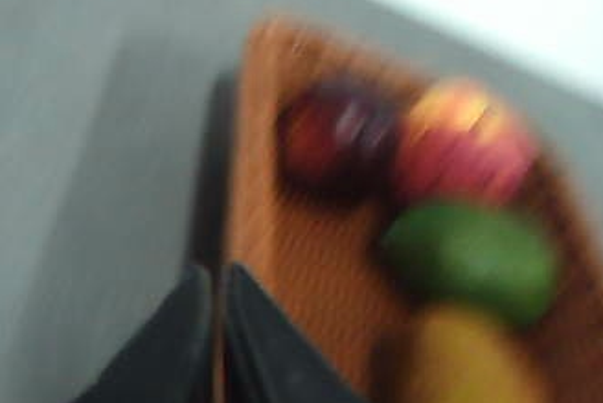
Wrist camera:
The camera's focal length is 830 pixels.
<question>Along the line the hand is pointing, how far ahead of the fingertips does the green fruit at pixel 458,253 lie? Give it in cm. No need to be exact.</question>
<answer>It's 22 centimetres.</answer>
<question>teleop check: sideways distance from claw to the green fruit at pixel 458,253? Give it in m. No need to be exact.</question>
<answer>It's 0.11 metres to the right.</answer>
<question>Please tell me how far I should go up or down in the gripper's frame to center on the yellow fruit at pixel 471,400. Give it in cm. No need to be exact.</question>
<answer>Shift 14 centimetres down.</answer>
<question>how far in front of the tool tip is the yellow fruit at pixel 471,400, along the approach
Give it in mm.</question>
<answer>Still 135 millimetres.</answer>
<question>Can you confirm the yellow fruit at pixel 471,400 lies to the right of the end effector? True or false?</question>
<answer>true</answer>
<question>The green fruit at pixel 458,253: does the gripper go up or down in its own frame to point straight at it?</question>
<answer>It's down.</answer>
